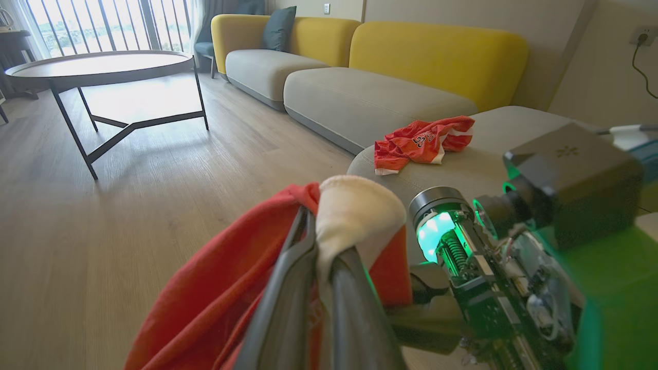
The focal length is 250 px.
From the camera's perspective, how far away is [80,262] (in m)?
0.765

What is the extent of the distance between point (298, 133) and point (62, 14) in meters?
2.944

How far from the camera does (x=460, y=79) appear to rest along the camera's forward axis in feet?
4.533

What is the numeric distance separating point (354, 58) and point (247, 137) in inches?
40.31

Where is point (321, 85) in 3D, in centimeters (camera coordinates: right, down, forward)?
(-3.0, -52.7, 144.5)

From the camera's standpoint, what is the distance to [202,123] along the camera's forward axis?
1.731 meters

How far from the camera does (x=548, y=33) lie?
1.263m

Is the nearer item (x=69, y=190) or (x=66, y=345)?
(x=66, y=345)

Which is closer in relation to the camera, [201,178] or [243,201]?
[243,201]

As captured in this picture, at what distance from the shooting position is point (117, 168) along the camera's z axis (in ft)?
3.978

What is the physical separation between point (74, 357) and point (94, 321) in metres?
0.088

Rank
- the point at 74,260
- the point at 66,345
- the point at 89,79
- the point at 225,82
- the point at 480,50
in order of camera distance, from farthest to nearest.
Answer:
the point at 225,82, the point at 480,50, the point at 89,79, the point at 74,260, the point at 66,345

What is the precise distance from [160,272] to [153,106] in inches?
66.38

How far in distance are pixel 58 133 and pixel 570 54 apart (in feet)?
9.890

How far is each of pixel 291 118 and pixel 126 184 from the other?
1.100m

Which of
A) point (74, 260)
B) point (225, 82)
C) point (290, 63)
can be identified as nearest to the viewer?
point (74, 260)

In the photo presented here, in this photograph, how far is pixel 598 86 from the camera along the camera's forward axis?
125.7 centimetres

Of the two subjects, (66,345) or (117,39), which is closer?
(66,345)

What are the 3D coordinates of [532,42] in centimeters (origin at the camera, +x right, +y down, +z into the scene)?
(113.0, -73.6, 132.9)

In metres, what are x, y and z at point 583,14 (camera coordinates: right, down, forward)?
(1.272, -0.804, 1.161)

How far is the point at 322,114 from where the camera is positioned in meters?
1.463

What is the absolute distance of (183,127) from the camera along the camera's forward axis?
5.437ft

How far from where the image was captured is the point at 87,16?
2536 millimetres
